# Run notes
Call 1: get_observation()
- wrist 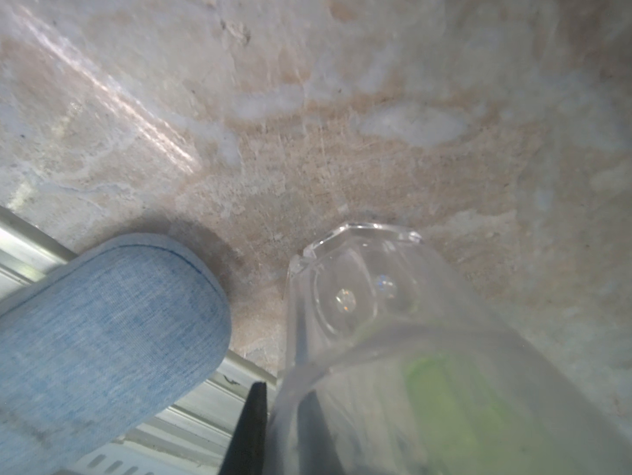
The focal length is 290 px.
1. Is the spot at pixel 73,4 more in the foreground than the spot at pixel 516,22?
Yes
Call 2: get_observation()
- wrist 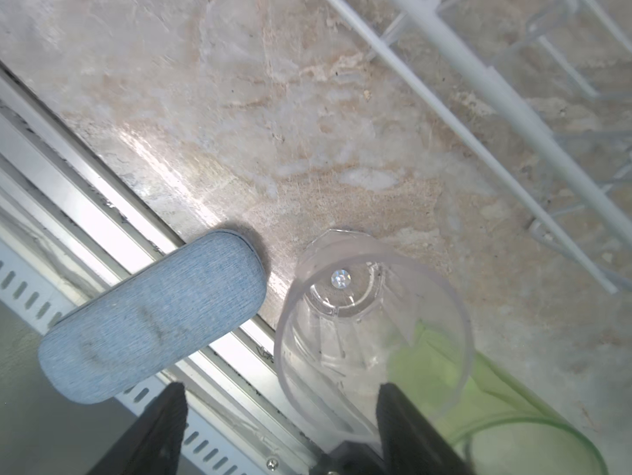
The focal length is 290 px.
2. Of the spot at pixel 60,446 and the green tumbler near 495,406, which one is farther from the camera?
The spot at pixel 60,446
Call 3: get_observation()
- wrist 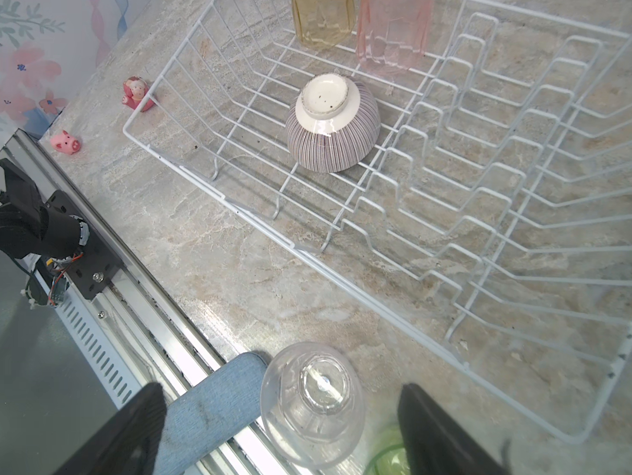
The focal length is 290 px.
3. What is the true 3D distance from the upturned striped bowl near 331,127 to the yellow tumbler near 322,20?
170 mm
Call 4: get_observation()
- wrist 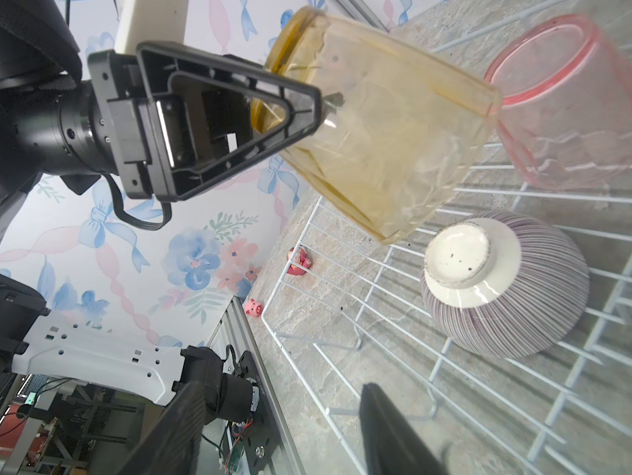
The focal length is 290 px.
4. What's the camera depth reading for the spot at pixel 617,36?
303 mm
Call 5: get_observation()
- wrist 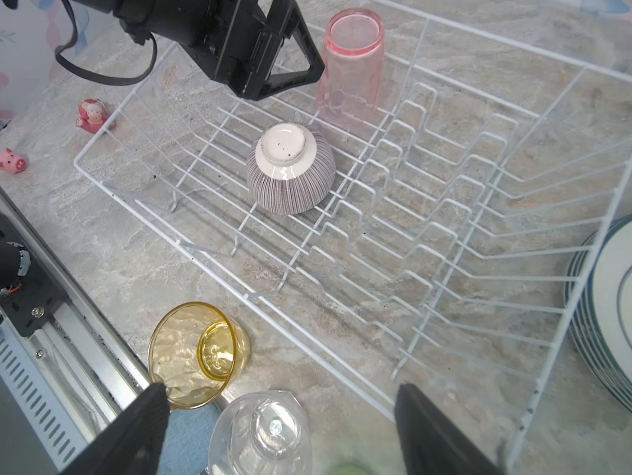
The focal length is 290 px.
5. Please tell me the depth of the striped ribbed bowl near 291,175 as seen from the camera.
314 mm
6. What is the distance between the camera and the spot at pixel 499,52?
435 mm
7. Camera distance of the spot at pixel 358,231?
369 mm
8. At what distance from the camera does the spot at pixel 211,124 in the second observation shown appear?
185 mm
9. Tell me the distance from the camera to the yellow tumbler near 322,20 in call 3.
376 mm
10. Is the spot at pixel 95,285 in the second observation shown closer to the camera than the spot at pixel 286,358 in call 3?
Yes
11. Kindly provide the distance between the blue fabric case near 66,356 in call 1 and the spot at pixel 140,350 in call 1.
22 mm
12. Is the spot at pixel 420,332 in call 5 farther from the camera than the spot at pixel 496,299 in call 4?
Yes
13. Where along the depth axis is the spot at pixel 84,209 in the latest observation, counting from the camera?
396 mm
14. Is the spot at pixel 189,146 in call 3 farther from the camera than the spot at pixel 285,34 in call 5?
Yes
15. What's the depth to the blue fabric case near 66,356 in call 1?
83 mm
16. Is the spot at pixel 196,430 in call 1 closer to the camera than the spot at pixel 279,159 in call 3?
Yes
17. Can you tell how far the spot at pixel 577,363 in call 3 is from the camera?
289 mm
